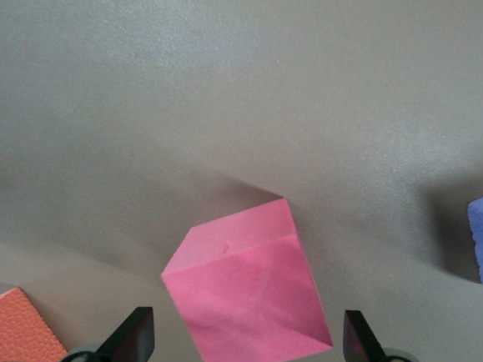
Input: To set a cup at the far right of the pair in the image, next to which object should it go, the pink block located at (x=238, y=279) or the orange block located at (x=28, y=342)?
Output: The pink block
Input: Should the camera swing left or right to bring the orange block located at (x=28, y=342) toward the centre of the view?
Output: Left
